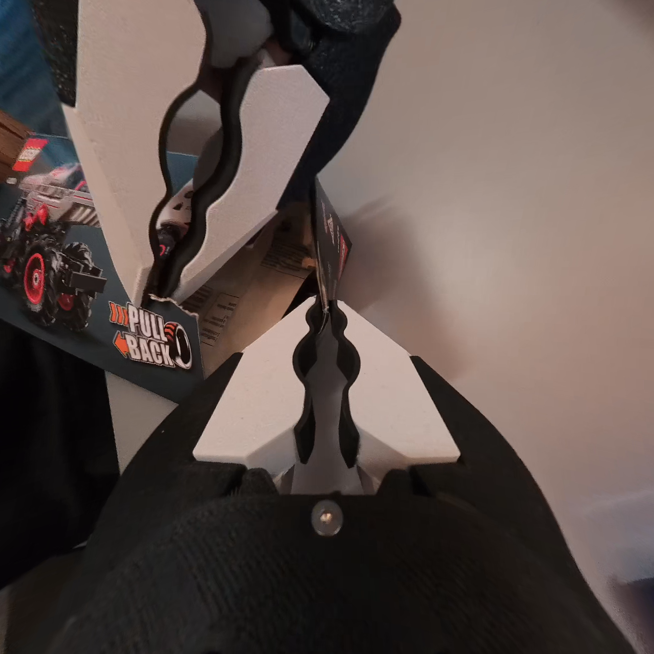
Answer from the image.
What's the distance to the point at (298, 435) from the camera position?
0.070 metres.

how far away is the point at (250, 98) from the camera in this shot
0.083 metres.

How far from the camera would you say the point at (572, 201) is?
0.179 metres.

